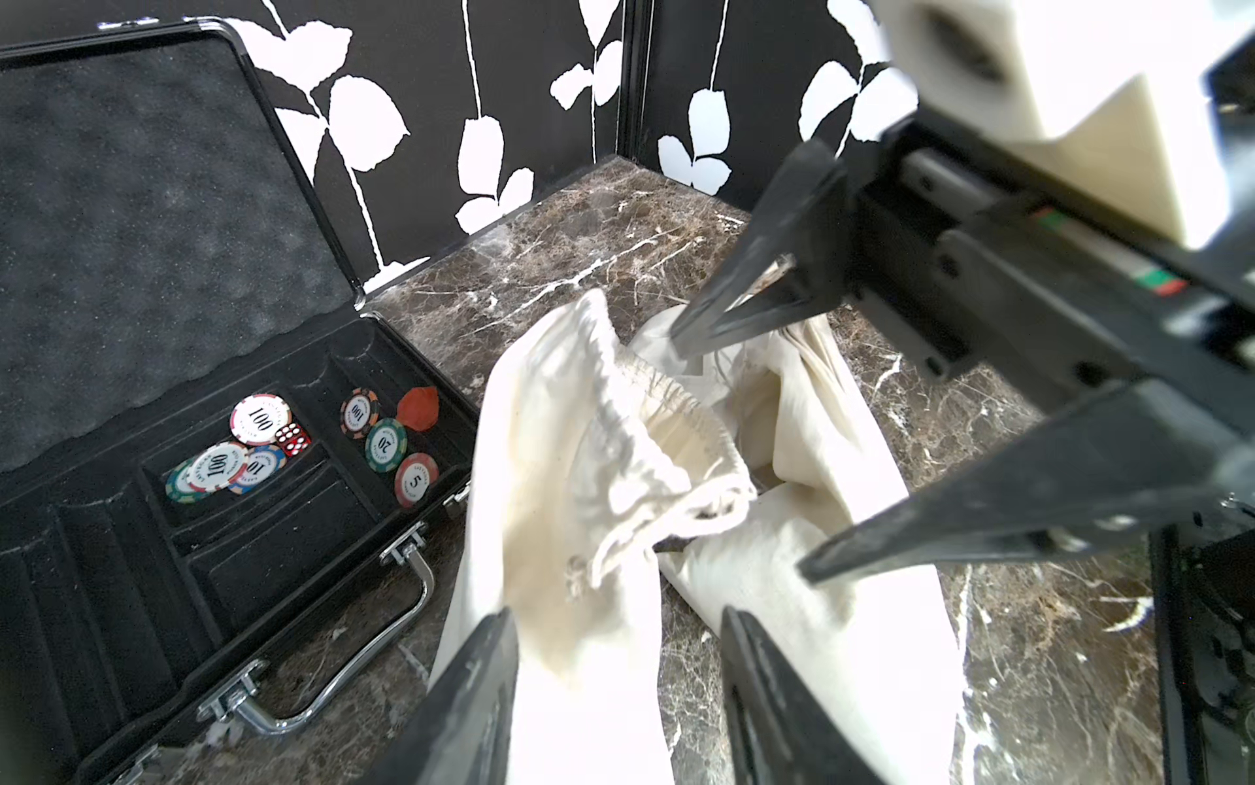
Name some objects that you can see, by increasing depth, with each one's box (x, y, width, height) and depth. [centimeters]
poker chip: [165, 457, 45, 47], 32.4 cm
poker chip: [394, 453, 45, 55], 33.1 cm
poker chip: [188, 442, 60, 51], 33.7 cm
poker chip: [228, 445, 59, 50], 34.3 cm
poker chip: [365, 418, 42, 55], 34.6 cm
red die: [275, 421, 37, 36], 34.7 cm
poker chip: [230, 394, 62, 52], 35.5 cm
poker chip: [341, 388, 39, 51], 36.3 cm
red plastic piece: [395, 387, 44, 45], 37.5 cm

